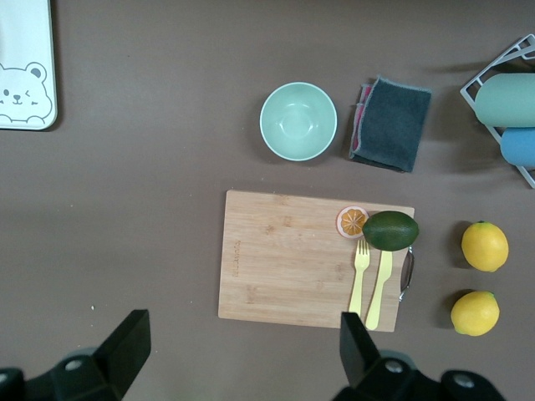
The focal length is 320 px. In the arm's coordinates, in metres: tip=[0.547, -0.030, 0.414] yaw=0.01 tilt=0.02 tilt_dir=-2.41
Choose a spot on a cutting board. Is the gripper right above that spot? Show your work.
Cutting board: pixel (288, 271)
Going straight down, the gripper lands at: (264, 206)
Gap right in the picture ≈ 0.043 m
Gap up in the picture ≈ -0.118 m
Picture right, in the arm's axes = (cos(yaw), sin(yaw)) = (cos(0.01), sin(0.01)) = (1.000, 0.010)
Picture up, in the arm's axes = (-sin(yaw), cos(yaw)) = (-0.010, 1.000)
Move = gap right × picture right + gap up × picture up = 0.043 × (1.000, 0.010) + (-0.118) × (-0.010, 1.000) = (0.044, -0.118) m
Goal = tip + move = (0.547, -0.030) + (0.044, -0.118) = (0.591, -0.148) m
Length of the move = √(0.044² + (-0.118)²) = 0.126 m
Lined up (within 0.02 m)? 0.126 ≥ 0.02, so no
